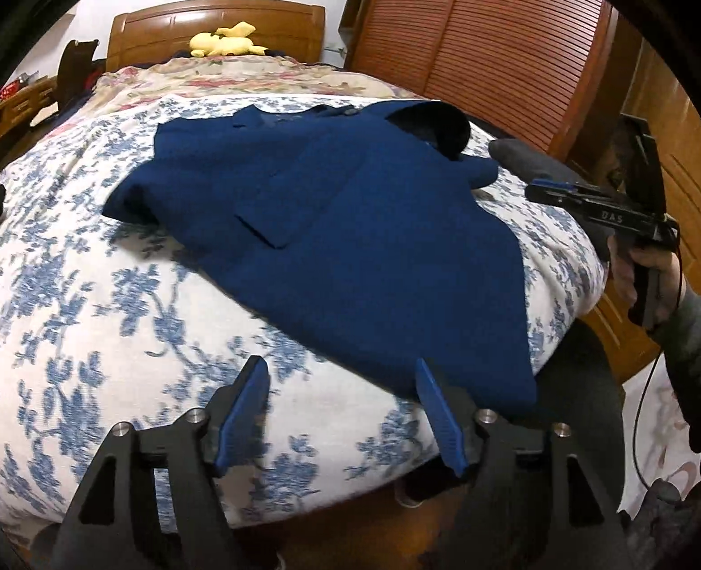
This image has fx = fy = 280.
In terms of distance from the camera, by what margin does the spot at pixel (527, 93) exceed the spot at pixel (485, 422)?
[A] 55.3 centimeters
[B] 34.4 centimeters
[A]
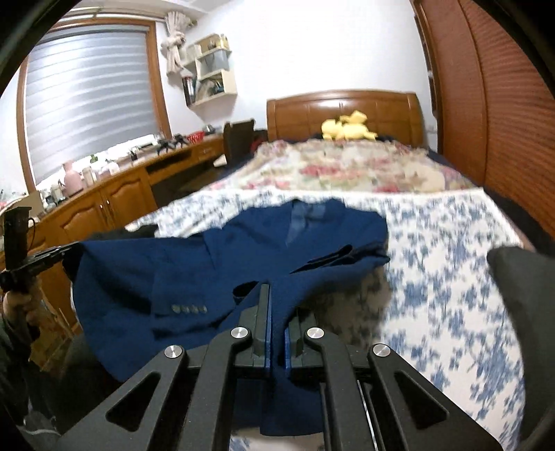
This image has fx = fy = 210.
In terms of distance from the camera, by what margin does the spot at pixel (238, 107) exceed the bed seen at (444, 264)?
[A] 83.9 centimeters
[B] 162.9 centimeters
[B]
